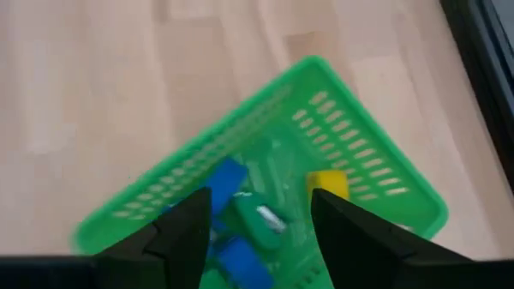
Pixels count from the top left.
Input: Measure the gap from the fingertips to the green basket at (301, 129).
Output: 94 millimeters
